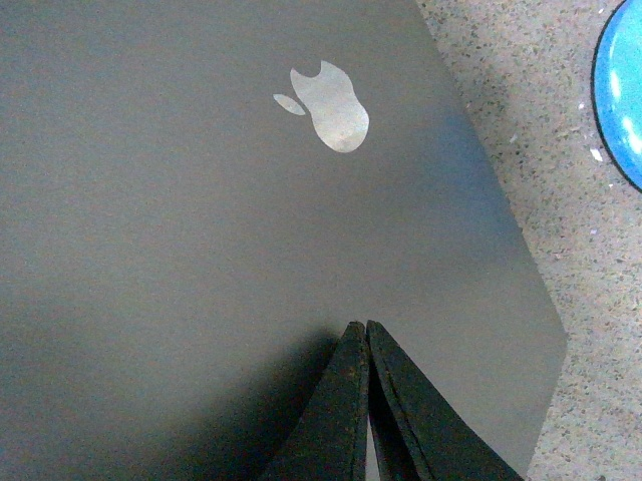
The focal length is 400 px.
[request] Could you estimate how much farther point column 278, row 334 is from the camera than point column 444, row 439? (Unit: centimeters) Format: JSON
[reply] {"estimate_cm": 2.8}
[request] Could you estimate how much farther point column 529, row 180 is from the camera than point column 14, row 87? (Unit: centimeters) Format: JSON
[reply] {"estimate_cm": 15.7}
[request] How far are point column 246, row 321 and point column 14, row 87 from each other? (Unit: centimeters) Format: JSON
[reply] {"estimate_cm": 5.8}
[request] If I'm looking through this camera, how far away is point column 82, row 348? (Unit: centimeters) Format: JSON
[reply] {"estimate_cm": 6.6}
[request] Is it more than 4cm from the camera to point column 138, row 411? Format: JSON
[reply] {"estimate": true}
[request] What's the distance to point column 246, row 321 from the camera position? (Unit: centimeters) Format: JSON
[reply] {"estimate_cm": 8.6}
[request] What is the Euclidean distance between point column 278, row 334 and point column 138, row 411? (Unit: centimeters) Format: JSON
[reply] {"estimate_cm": 3.2}
